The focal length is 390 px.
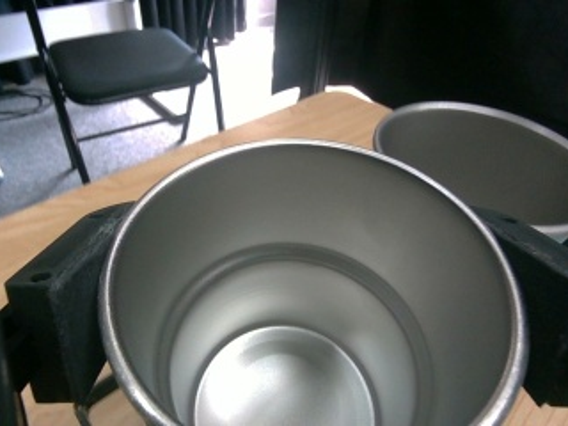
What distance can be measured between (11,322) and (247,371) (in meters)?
0.07

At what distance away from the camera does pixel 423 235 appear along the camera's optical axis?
0.287ft

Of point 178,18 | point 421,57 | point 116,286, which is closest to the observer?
point 116,286

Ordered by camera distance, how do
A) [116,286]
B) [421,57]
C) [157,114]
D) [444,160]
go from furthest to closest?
[157,114] → [421,57] → [444,160] → [116,286]

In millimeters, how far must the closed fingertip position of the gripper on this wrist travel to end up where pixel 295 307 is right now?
22

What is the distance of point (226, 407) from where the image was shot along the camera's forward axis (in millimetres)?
100

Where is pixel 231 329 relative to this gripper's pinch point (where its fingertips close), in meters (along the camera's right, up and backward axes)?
(-0.019, -0.028, -0.002)

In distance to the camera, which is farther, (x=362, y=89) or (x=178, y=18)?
(x=178, y=18)

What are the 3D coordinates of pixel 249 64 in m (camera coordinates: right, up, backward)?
(-0.188, 0.798, -2.055)

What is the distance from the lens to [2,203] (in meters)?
1.16

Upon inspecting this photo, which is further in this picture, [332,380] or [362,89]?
[362,89]

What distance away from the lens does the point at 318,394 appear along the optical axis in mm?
105

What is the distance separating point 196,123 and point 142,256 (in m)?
1.54

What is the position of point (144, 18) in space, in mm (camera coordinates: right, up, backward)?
(-666, 930, -1783)

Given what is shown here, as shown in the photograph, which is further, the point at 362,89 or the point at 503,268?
the point at 362,89

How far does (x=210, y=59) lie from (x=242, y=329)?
1.07 m

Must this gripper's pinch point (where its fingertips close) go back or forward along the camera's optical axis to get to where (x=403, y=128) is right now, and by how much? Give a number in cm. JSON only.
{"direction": "forward", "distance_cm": 6.8}

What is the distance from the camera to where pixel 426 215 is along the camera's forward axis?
0.09 m

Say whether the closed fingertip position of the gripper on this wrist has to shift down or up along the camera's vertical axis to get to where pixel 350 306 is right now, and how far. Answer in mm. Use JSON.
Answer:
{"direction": "down", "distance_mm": 19}

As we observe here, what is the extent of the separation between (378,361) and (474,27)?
4.263 ft

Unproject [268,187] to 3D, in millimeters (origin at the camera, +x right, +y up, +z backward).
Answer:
(-4, 6, -94)

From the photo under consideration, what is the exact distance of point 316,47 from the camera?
4.464 ft

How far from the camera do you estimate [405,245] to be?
9.2cm

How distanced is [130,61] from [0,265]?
84.3 cm

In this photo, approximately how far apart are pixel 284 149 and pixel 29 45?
5.647 ft

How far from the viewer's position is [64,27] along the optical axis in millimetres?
1401

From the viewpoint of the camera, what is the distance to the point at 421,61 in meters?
1.31
